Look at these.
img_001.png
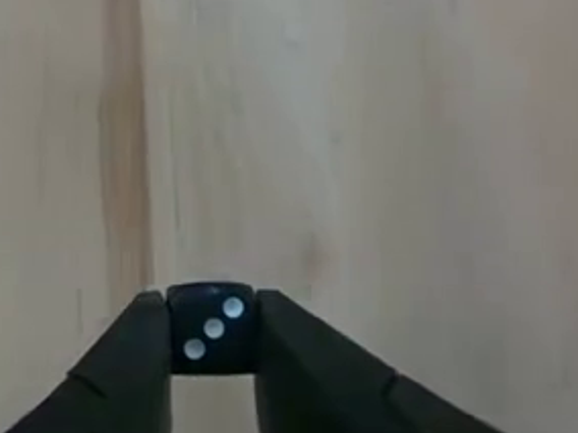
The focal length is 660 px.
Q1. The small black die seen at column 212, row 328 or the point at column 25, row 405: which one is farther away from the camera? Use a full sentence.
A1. Of the small black die seen at column 212, row 328 and the point at column 25, row 405, the camera is farther from the point at column 25, row 405.

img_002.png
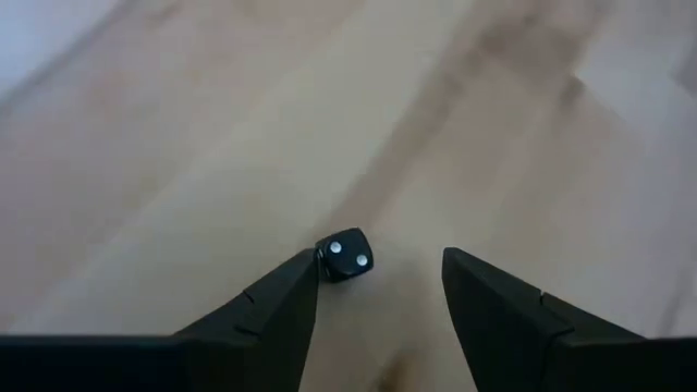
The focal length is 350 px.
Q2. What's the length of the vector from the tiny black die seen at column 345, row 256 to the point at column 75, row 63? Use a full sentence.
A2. The tiny black die seen at column 345, row 256 and the point at column 75, row 63 are 10.4 centimetres apart.

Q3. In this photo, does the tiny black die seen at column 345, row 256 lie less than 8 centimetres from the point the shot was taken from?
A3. no

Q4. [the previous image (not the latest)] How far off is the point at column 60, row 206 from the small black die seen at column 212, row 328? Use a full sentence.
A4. The segment joining the small black die seen at column 212, row 328 and the point at column 60, row 206 has a length of 6.6 centimetres.

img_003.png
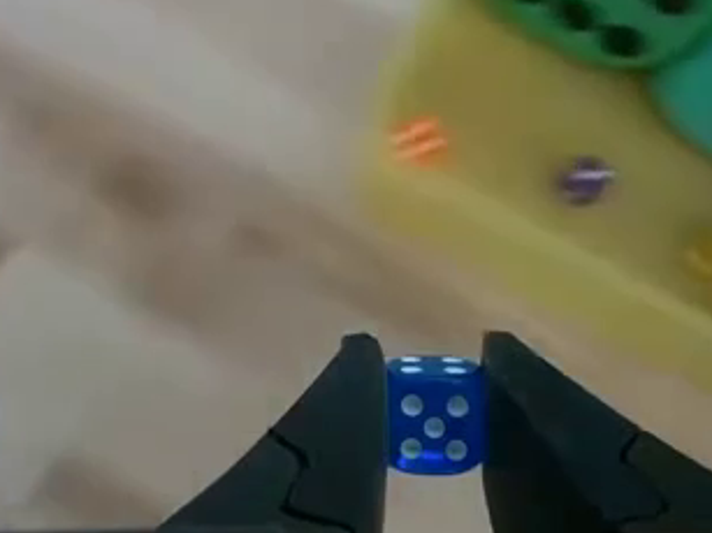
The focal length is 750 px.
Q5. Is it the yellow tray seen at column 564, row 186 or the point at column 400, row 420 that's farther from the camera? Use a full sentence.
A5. In this photo, of the yellow tray seen at column 564, row 186 and the point at column 400, row 420, the more distant one is the yellow tray seen at column 564, row 186.

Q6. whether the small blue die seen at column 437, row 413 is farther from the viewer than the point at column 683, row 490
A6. yes

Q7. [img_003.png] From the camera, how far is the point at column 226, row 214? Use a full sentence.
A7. Judging by eye, the point at column 226, row 214 is 24.5 centimetres from the camera.

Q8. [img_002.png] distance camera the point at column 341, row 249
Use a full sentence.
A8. The camera is separated from the point at column 341, row 249 by 10.6 centimetres.

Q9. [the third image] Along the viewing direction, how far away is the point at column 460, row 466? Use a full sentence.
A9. In camera coordinates, the point at column 460, row 466 has a depth of 10.6 centimetres.

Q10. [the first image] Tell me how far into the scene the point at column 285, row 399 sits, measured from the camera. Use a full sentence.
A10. The scene depth at the point at column 285, row 399 is 8.5 centimetres.

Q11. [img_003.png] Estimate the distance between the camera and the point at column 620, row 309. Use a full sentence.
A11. The camera sees the point at column 620, row 309 at a depth of 21.5 centimetres.

